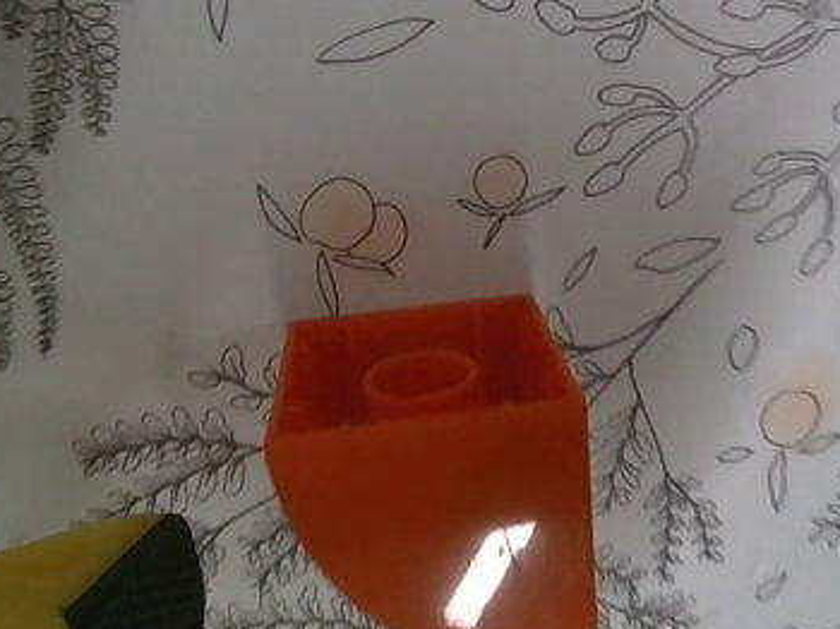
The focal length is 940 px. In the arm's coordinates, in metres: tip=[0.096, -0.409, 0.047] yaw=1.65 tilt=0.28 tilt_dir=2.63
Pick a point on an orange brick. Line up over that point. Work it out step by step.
Orange brick: pixel (438, 476)
Spot straight below the gripper: (528, 548)
Gap right in the picture ≈ -0.008 m
Gap up in the picture ≈ 0.010 m
Picture right, in the arm's axes = (cos(yaw), sin(yaw)) = (cos(1.65), sin(1.65)) = (-0.079, 0.997)
Picture up, in the arm's axes = (-sin(yaw), cos(yaw)) = (-0.997, -0.079)
Move = gap right × picture right + gap up × picture up = -0.008 × (-0.079, 0.997) + 0.010 × (-0.997, -0.079) = (-0.009, -0.009) m
Goal = tip + move = (0.096, -0.409) + (-0.009, -0.009) = (0.087, -0.418) m
Distance to move = √((-0.009)² + (-0.009)²) = 0.013 m
Already lined up (within 0.02 m)? 0.013 < 0.02, so yes
